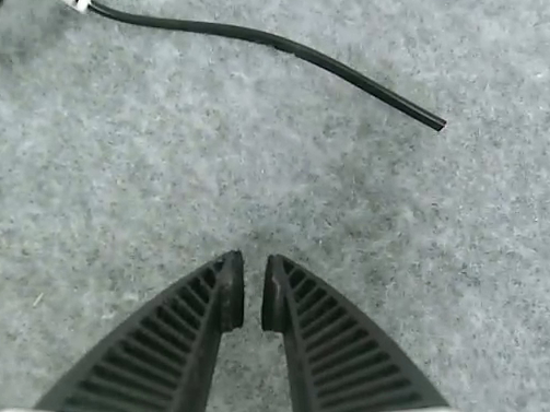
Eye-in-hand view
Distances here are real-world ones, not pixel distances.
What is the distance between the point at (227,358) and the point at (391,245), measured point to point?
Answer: Close to 2.6 inches.
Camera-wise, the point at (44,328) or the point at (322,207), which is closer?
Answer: The point at (44,328) is nearer the lens.
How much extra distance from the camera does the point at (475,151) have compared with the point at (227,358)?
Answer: Approximately 1.5 inches.
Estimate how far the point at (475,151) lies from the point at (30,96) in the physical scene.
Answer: Straight line: 6.1 inches.
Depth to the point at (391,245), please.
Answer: Estimated at 6.7 inches.
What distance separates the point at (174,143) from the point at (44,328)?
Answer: I get 2.5 inches.
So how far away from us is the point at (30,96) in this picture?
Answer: It's about 5.8 inches away.
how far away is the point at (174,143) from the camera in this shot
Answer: I'd say 6.2 inches.
